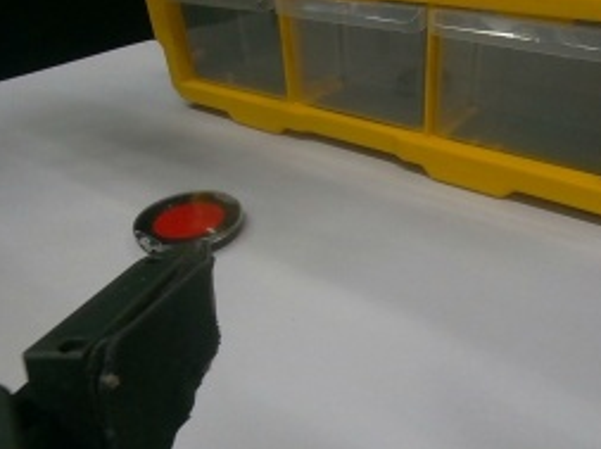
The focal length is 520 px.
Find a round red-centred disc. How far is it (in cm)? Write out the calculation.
Pixel: (200, 214)
Edges: (136, 224), (240, 216)
Apparent span = √((240 - 136)² + (224 - 216)²) = 104 px
Real span ≈ 6.0 cm
Depth = focal length · real span / apparent span = 520 · 6.0 / 104 = 30.0 cm
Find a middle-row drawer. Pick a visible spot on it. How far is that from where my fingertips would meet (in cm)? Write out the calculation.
Where the fingertips would meet: pixel (420, 271), depth ≈ 11.2 cm
Middle-row drawer: pixel (528, 96), depth ≈ 29.4 cm
Ahead = object depth - fingertip depth = 29.4 - 11.2 = 18.2 cm
Right of the fingertips ≈ 7.6 cm
Down from the fingertips ≈ -9.0 cm
Straight-line distance = √(ahead² + right² + down²) = √(18.2² + 7.6² + (-9.0)²) = 21.7 cm
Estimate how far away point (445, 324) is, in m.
0.235
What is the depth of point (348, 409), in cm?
19.8
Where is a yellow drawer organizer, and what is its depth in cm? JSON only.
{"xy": [478, 72], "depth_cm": 30.3}
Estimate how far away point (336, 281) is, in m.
0.261
